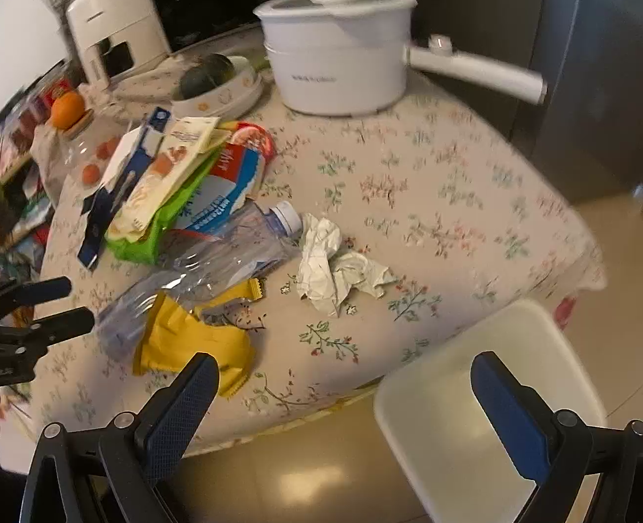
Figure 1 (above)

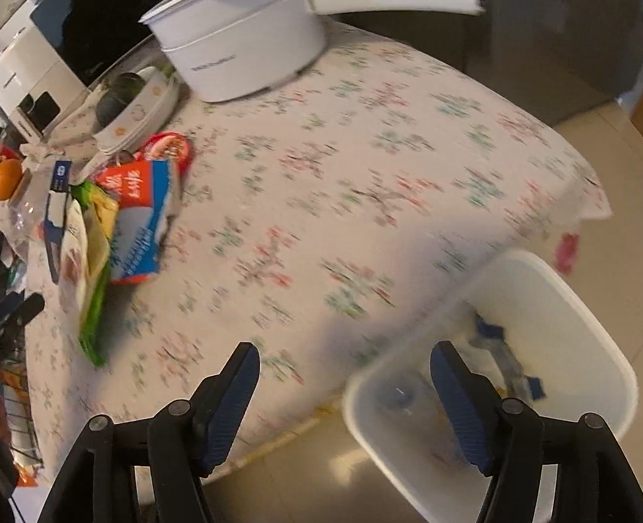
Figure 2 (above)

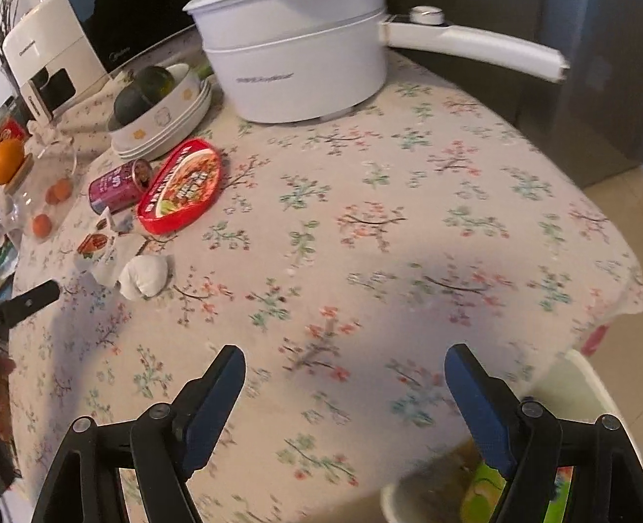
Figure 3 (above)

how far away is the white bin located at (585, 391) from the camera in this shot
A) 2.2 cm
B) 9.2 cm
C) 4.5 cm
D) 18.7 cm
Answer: D
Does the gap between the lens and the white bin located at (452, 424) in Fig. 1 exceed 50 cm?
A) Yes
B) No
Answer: B
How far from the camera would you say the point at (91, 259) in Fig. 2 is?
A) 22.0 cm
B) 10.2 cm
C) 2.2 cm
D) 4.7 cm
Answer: A
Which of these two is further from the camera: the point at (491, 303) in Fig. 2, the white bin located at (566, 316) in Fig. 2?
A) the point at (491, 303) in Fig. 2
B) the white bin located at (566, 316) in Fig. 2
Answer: A
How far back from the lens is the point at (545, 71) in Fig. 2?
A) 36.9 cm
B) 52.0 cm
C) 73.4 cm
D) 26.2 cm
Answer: A
